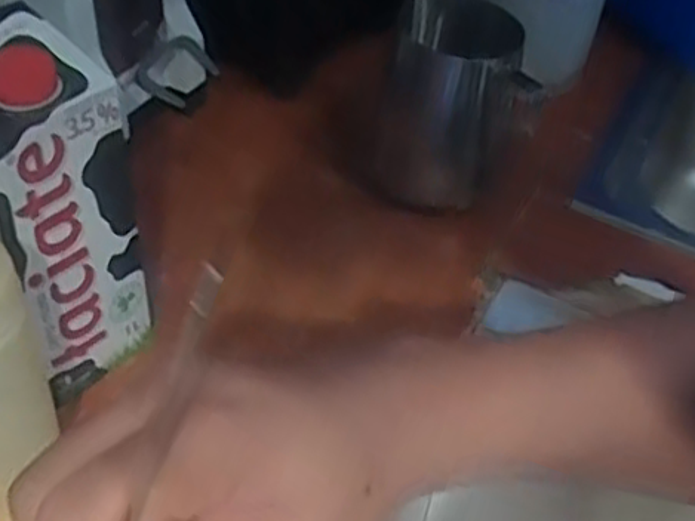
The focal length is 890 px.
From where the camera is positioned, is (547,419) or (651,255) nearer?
(547,419)

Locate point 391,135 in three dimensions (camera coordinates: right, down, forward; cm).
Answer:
(3.3, -9.2, 65.6)

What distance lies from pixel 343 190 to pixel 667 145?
0.448 m

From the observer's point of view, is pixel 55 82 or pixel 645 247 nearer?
pixel 55 82

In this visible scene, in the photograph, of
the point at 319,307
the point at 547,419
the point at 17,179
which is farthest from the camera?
the point at 319,307

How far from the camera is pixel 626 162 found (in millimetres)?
738

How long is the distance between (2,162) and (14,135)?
1.3 cm

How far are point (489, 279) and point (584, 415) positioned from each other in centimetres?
31.0

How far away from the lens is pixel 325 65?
70.7 centimetres

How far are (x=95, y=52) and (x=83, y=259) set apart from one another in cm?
20.8

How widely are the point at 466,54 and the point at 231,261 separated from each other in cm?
20.8

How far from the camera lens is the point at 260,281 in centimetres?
60.8

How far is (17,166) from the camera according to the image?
0.402 m

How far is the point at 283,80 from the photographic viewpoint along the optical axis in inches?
28.79

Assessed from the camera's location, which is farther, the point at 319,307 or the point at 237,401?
the point at 319,307

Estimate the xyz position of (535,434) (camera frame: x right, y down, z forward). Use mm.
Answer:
(63, 58, 297)

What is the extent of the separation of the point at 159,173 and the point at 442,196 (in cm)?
20.9

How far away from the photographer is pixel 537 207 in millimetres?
659

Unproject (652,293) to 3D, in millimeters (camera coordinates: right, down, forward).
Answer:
(211, 23, 614)

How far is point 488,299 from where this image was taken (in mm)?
594

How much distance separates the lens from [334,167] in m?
0.678

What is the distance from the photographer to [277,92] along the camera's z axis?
2.419ft

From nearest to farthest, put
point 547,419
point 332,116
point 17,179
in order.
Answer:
point 547,419 → point 17,179 → point 332,116
